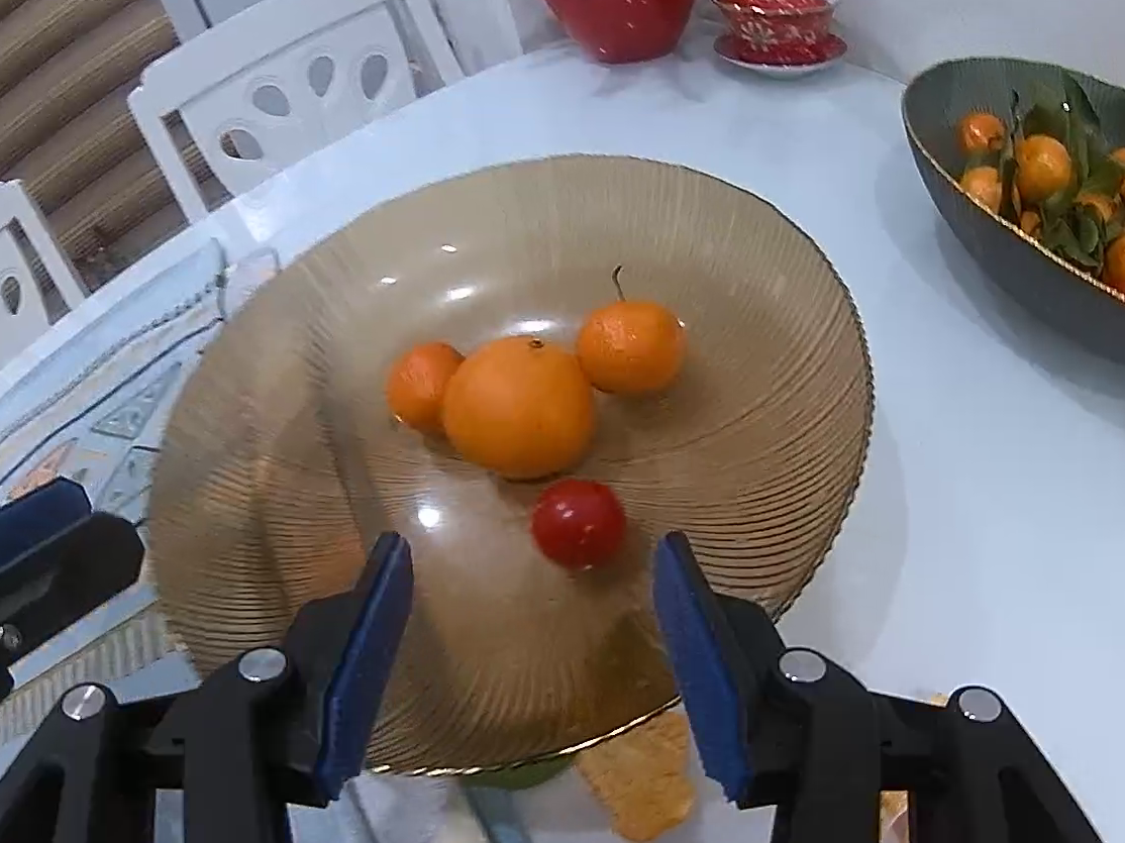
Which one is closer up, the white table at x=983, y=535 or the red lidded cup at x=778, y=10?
white table
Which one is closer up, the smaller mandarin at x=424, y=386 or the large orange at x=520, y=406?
large orange
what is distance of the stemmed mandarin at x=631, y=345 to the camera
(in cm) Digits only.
23.7
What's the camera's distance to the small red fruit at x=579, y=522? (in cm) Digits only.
20.9
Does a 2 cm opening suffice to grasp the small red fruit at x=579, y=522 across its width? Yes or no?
no
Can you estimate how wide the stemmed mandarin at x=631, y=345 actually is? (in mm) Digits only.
44
